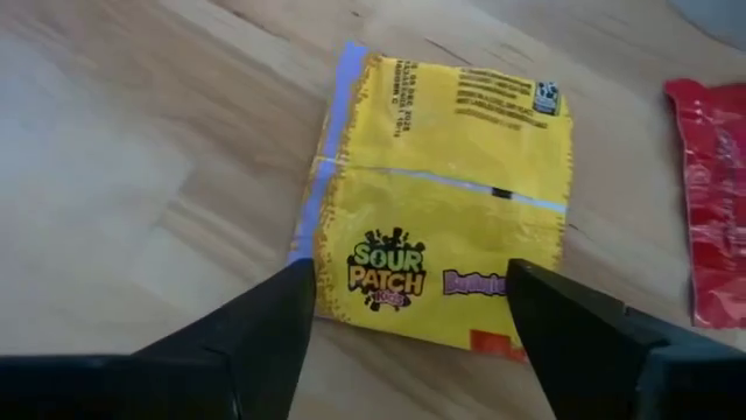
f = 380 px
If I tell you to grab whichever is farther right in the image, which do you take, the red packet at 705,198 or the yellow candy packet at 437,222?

The red packet.

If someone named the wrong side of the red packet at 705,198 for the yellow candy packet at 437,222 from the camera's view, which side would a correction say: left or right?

Left.

